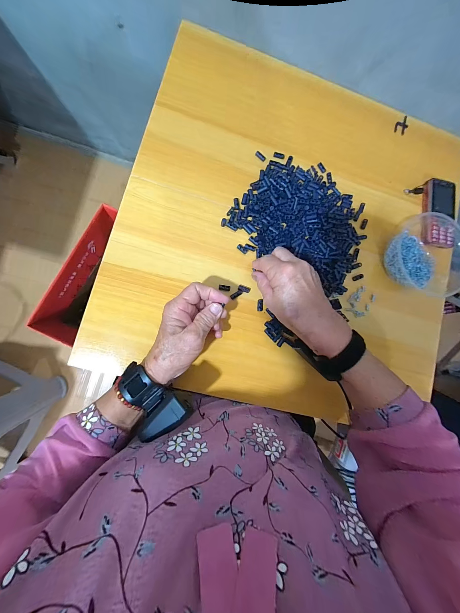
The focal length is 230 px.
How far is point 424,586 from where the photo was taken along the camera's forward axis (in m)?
0.183

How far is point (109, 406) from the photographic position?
27.9cm

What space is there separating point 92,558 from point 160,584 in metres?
0.052

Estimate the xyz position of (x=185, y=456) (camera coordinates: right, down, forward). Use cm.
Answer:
(-4.5, 15.3, 24.7)

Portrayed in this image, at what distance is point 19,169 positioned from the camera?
2.609ft

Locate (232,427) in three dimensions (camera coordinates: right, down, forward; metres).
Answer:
(0.005, 0.154, 0.305)

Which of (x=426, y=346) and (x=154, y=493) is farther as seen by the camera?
(x=426, y=346)

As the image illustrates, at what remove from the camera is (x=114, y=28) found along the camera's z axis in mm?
406

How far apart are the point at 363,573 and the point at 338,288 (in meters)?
0.325

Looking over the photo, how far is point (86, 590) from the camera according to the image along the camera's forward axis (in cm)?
15.6

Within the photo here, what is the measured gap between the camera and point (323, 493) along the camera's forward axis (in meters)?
0.245

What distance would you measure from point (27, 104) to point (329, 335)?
108.7 centimetres

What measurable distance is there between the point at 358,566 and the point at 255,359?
0.226 metres

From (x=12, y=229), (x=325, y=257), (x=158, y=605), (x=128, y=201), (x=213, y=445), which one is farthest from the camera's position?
(x=12, y=229)

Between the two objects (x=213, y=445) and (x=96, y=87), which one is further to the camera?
(x=96, y=87)

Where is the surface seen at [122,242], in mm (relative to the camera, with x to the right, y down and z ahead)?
(-159, -98, 340)

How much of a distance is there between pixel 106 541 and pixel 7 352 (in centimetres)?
87.0

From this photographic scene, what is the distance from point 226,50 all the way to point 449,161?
0.468 metres

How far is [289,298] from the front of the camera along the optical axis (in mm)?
281

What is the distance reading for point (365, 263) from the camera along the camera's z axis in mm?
403

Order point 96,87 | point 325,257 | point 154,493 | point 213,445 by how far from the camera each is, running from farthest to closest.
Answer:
1. point 96,87
2. point 325,257
3. point 213,445
4. point 154,493

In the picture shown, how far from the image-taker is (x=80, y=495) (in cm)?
22.4

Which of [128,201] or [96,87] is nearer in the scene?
[128,201]
